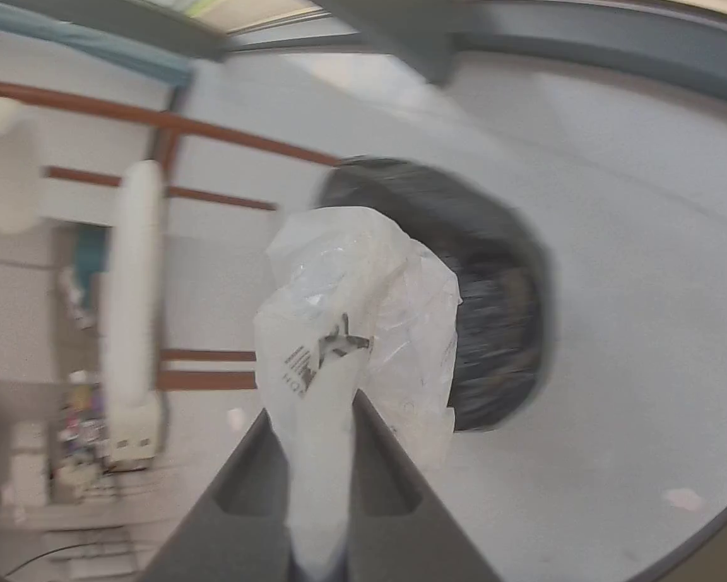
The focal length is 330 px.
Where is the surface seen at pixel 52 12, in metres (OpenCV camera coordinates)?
(-1.385, -1.180, 0.706)

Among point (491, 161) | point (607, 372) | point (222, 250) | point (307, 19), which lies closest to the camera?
point (607, 372)

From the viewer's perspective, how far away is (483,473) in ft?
1.491

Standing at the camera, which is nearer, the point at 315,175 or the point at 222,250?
the point at 315,175

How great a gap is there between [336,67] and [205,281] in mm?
829

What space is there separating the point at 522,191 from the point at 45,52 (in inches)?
109.15

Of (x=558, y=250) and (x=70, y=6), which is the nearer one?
(x=558, y=250)

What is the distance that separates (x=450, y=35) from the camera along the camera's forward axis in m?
0.408

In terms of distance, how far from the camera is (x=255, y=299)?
2.825 ft

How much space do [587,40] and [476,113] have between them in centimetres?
19.4

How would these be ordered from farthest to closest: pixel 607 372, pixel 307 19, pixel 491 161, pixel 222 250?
pixel 222 250 > pixel 307 19 > pixel 491 161 > pixel 607 372

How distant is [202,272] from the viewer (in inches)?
43.58

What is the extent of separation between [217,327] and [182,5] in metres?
1.232

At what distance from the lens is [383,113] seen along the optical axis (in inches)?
22.20

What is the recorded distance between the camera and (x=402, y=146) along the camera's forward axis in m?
0.540

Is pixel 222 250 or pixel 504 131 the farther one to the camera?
pixel 222 250

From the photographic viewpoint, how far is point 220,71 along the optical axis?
1115 mm

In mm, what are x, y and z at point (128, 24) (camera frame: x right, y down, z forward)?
(-1091, -1203, 956)

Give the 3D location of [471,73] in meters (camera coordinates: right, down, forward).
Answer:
(0.185, -0.336, 0.443)

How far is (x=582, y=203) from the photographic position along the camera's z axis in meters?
0.368

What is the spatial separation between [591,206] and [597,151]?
2.74 inches

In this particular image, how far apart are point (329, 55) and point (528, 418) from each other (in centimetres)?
82.7

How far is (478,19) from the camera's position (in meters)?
0.372
